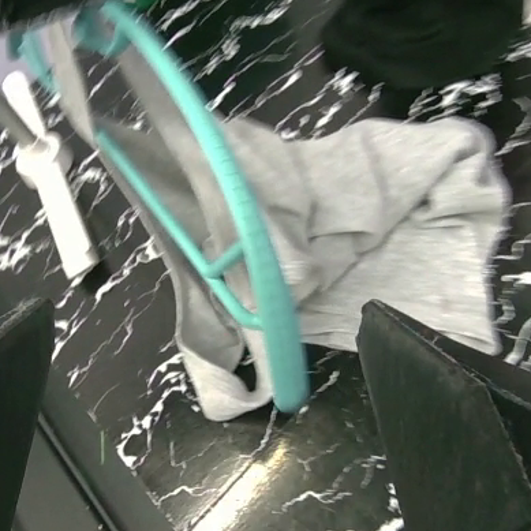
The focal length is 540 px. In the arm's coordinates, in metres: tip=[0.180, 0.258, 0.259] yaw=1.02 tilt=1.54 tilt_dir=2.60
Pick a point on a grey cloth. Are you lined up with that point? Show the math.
Grey cloth: pixel (385, 210)
Going straight down, the gripper lands at: (344, 501)
Gap right in the picture: about 0.066 m
Gap up in the picture: about 0.172 m
Picture right, in the arm's axes = (cos(yaw), sin(yaw)) = (cos(1.02), sin(1.02)) = (0.523, 0.852)
Picture up, in the arm's axes = (-sin(yaw), cos(yaw)) = (-0.852, 0.523)
Move = gap right * picture right + gap up * picture up = 0.066 * (0.523, 0.852) + 0.172 * (-0.852, 0.523) = (-0.112, 0.146) m
Goal = tip + move = (0.180, 0.258) + (-0.112, 0.146) = (0.068, 0.404) m
Distance to move = sqrt((-0.112)^2 + 0.146^2) = 0.184 m
Lined up (within 0.02 m)? 0.184 >= 0.02, so no
